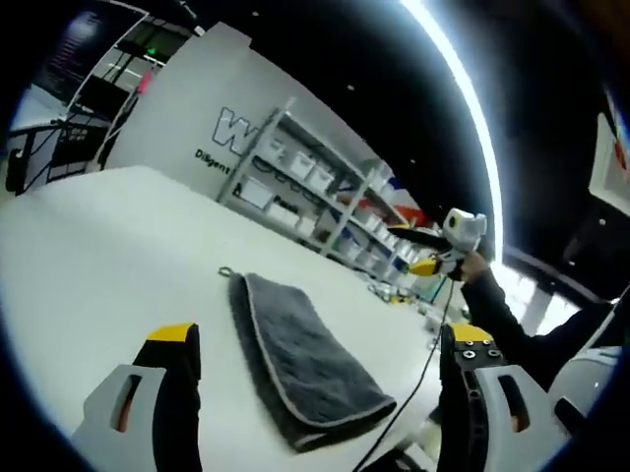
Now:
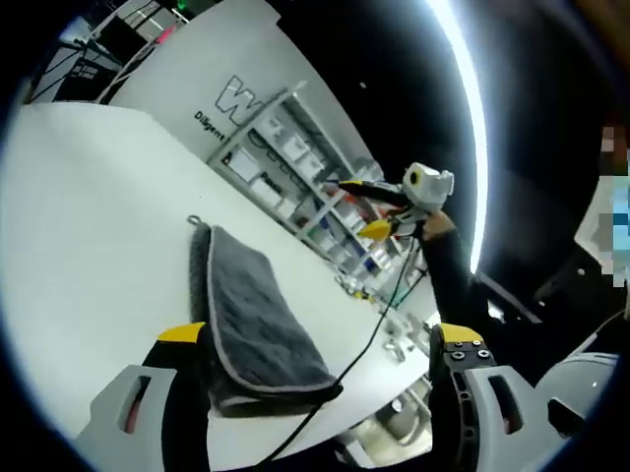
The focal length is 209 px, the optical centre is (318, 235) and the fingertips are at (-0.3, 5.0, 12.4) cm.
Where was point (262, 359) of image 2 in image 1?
[323, 398]
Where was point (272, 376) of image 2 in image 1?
[335, 410]
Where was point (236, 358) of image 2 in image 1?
[302, 404]
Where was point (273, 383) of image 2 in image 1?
[337, 417]
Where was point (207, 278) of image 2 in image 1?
[255, 333]
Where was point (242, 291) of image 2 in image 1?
[290, 336]
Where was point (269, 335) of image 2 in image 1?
[324, 373]
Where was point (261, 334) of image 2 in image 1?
[317, 374]
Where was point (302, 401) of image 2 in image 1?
[363, 423]
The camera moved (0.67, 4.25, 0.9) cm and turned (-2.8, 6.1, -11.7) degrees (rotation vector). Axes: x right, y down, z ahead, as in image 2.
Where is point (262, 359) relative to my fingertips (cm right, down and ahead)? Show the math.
Match in image 1: (323, 398)
Lens distortion: too large to triangulate
Estimated depth ~ 17.0 cm
Right of the camera ~ -5.5 cm
Down from the camera ~ 12.0 cm
Offset = (right, down, depth) - fingertips = (-5.5, 12.0, 17.0) - (-0.3, 5.0, 12.4) = (-5.2, 7.0, 4.6) cm
Is that point where the fingertips would close? no
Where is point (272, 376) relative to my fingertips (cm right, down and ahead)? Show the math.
Match in image 1: (335, 410)
Lens distortion: too large to triangulate
Estimated depth ~ 15.9 cm
Right of the camera ~ -4.4 cm
Down from the camera ~ 13.1 cm
Offset = (right, down, depth) - fingertips = (-4.4, 13.1, 15.9) - (-0.3, 5.0, 12.4) = (-4.1, 8.1, 3.5) cm
Is that point where the fingertips would close? no
